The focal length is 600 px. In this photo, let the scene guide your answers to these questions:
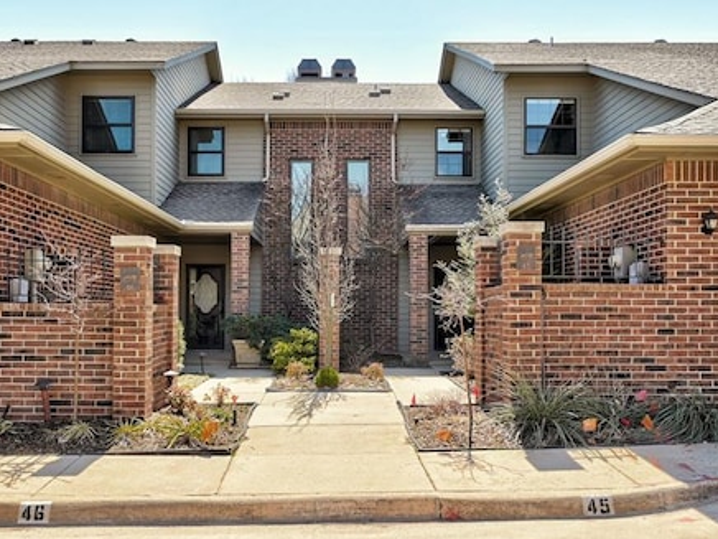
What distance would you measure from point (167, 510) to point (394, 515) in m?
1.72

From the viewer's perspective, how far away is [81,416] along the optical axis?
6373mm

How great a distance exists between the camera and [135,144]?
45.4ft

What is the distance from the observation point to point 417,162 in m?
15.9

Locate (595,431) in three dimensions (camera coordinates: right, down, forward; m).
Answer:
(2.41, 1.65, 6.21)

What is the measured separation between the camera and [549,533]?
425 cm

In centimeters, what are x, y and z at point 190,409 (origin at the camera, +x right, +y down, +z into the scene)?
(-193, 160, 671)

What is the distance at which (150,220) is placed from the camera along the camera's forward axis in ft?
38.4

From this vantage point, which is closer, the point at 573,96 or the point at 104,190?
the point at 104,190

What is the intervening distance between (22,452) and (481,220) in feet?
31.5

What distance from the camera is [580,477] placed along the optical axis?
16.6ft

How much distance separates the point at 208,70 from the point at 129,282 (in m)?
13.2

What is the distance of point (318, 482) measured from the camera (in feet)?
16.0

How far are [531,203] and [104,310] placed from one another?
7600 mm

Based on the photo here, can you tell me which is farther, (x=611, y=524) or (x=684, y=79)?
(x=684, y=79)

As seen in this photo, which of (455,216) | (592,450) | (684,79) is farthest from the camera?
(455,216)

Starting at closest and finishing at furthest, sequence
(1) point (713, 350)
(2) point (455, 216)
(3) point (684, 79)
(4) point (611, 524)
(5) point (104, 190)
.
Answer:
1. (4) point (611, 524)
2. (1) point (713, 350)
3. (5) point (104, 190)
4. (3) point (684, 79)
5. (2) point (455, 216)

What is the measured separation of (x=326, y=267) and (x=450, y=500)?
666 cm

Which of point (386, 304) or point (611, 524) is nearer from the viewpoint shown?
point (611, 524)

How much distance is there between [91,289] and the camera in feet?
29.8

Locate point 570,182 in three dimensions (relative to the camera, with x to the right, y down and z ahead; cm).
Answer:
(308, -126, 905)

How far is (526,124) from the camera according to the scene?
14.5 m

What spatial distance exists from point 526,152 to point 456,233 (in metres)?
2.91
